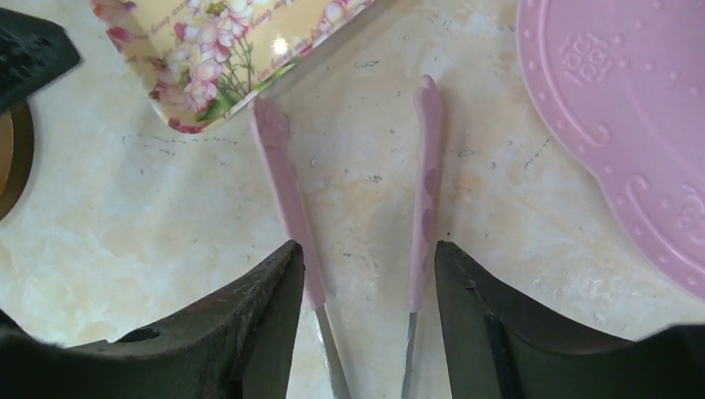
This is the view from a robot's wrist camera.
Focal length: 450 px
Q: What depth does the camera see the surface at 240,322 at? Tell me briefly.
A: The surface at 240,322 sits about 8 centimetres away.
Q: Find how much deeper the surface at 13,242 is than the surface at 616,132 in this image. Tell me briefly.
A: My estimate is 10 centimetres.
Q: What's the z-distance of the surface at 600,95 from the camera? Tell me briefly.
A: Around 17 centimetres.
